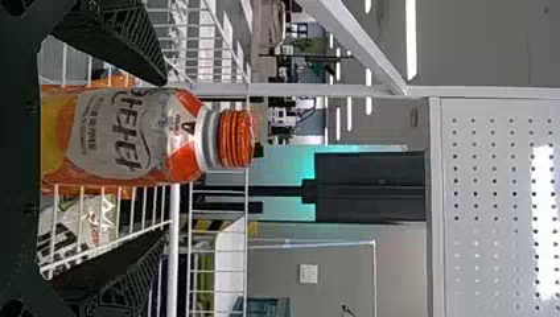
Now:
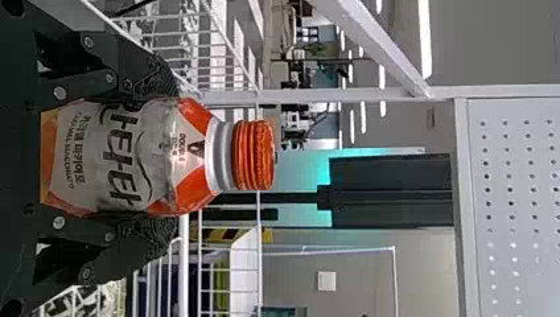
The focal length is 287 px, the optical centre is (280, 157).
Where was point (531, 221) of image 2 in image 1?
[492, 210]
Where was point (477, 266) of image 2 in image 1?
[444, 250]
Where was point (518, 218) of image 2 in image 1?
[481, 208]
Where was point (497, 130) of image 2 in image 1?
[466, 126]
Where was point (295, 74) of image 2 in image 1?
[283, 70]
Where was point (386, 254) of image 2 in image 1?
[367, 248]
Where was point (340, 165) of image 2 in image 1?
[324, 160]
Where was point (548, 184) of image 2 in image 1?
[508, 176]
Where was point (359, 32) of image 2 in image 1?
[342, 32]
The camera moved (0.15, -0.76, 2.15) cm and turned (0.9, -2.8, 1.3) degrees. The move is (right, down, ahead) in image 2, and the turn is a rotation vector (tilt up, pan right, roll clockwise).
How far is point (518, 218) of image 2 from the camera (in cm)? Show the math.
In image 1: (481, 208)
Lens distortion: small
With the camera's turn undone = (481, 208) rotated by (-0.9, 2.8, -1.3) degrees = (505, 210)
Disparity in x = 505 - 518 = -13 px
Pixels from centre = 505 - 280 = 225 px
Depth = (focal length * move right - pixels from centre * move ahead) / disparity = (287 * 0.15 - 225 * 2.15) / (-13) = (43.05 - 483.75) / (-13) = -440.7 / (-13) = 33.9 cm
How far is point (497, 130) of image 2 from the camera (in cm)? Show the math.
In image 1: (466, 126)
Lens distortion: small
With the camera's turn undone = (466, 126) rotated by (-0.9, 2.8, -1.3) degrees = (485, 125)
Disparity in x = 485 - 497 = -12 px
Pixels from centre = 485 - 280 = 205 px
Depth = (focal length * move right - pixels from centre * move ahead) / disparity = (287 * 0.15 - 205 * 2.15) / (-12) = (43.05 - 440.75) / (-12) = -397.7 / (-12) = 33.1 cm
